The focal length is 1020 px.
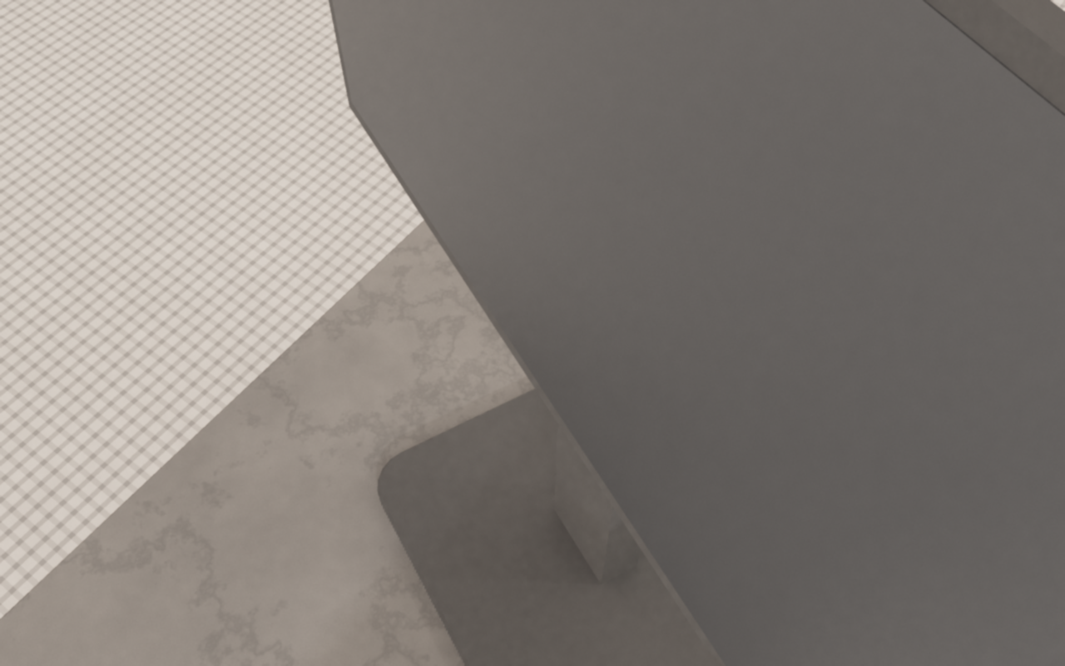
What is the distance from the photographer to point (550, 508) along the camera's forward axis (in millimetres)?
626

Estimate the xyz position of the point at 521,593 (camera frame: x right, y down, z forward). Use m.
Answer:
(-0.007, 0.152, 0.595)

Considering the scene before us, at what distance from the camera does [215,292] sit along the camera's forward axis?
152.1 cm

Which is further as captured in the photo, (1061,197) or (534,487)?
(534,487)

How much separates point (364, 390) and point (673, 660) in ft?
0.87

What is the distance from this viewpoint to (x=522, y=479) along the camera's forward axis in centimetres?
63.7

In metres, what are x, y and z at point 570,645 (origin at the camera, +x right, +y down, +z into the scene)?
(0.021, 0.176, 0.577)

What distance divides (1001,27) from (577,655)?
471mm

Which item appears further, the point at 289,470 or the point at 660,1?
the point at 289,470

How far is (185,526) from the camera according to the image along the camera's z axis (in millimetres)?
630

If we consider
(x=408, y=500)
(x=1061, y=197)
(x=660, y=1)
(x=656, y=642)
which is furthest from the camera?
(x=408, y=500)

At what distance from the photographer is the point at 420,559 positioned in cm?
60.7

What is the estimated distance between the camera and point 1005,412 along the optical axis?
0.20 meters

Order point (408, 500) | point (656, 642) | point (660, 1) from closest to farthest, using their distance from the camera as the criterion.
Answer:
point (660, 1) → point (656, 642) → point (408, 500)

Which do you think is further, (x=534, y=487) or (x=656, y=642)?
(x=534, y=487)

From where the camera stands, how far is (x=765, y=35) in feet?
0.73

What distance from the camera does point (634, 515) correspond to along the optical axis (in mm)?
452

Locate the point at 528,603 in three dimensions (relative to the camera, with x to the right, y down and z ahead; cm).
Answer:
(-0.2, 15.7, 59.1)

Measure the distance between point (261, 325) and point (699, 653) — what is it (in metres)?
1.05

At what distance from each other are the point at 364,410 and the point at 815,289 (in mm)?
470

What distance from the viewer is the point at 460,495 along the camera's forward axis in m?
0.63

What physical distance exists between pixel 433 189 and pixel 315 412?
0.704 feet
